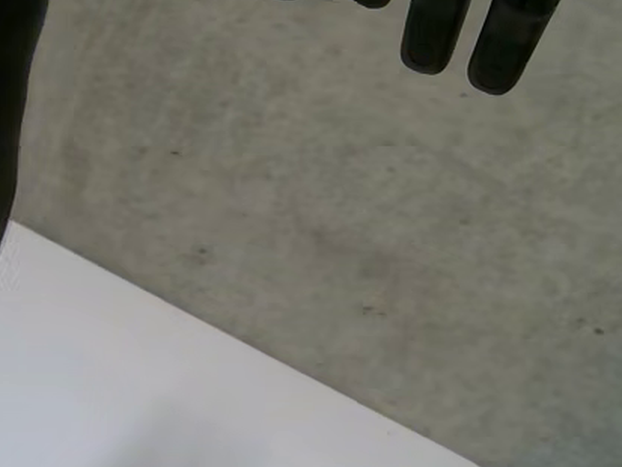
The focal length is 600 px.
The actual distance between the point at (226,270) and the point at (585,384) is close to 42.5 centimeters.
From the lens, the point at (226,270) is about 69.4 centimeters away.
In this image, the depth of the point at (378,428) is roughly 69.6 centimeters.
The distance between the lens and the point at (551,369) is 69.8 centimeters.
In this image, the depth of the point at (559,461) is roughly 72.7 centimeters.
